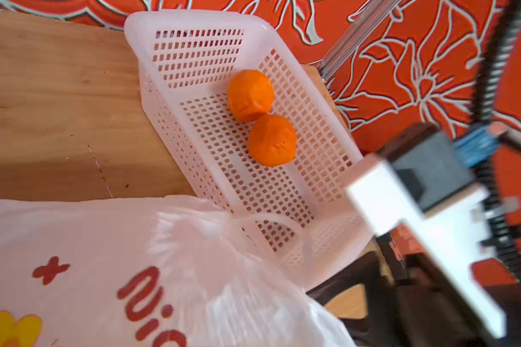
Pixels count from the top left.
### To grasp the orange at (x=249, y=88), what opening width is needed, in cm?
7.3

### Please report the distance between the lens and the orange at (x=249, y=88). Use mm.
442

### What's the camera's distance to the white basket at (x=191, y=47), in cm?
40.5

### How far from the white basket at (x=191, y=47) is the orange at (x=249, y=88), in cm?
9.8

